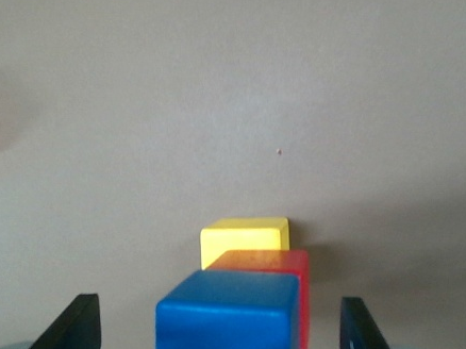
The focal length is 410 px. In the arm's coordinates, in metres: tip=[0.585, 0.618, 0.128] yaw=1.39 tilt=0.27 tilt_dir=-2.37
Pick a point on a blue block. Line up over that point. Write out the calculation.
Blue block: pixel (226, 323)
Going straight down, the gripper lands at: (224, 307)
Gap right in the image ≈ 0.003 m
Gap up in the image ≈ -0.002 m
Image right, in the arm's axes = (cos(yaw), sin(yaw)) = (cos(1.39), sin(1.39)) = (0.180, 0.984)
Image up, in the arm's axes = (-sin(yaw), cos(yaw)) = (-0.984, 0.180)
Move = gap right × image right + gap up × image up = 0.003 × (0.180, 0.984) + (-0.002) × (-0.984, 0.180) = (0.003, 0.003) m
Target = tip + move = (0.585, 0.618) + (0.003, 0.003) = (0.588, 0.621) m
Length of the move = √(0.003² + 0.003²) = 0.004 m
Lined up before moving (within 0.02 m)? 0.004 < 0.02, so yes
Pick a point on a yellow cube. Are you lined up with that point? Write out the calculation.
Yellow cube: pixel (266, 233)
Going straight down, the gripper lands at: (224, 307)
Gap right in the image ≈ 0.002 m
Gap up in the image ≈ 0.017 m
Image right, in the arm's axes = (cos(yaw), sin(yaw)) = (cos(1.39), sin(1.39)) = (0.180, 0.984)
Image up, in the arm's axes = (-sin(yaw), cos(yaw)) = (-0.984, 0.180)
Move = gap right × image right + gap up × image up = 0.002 × (0.180, 0.984) + 0.017 × (-0.984, 0.180) = (-0.016, 0.005) m
Target = tip + move = (0.585, 0.618) + (-0.016, 0.005) = (0.569, 0.623) m
Length of the move = √((-0.016)² + 0.005²) = 0.017 m
Lined up (within 0.02 m)? 0.017 < 0.02, so yes
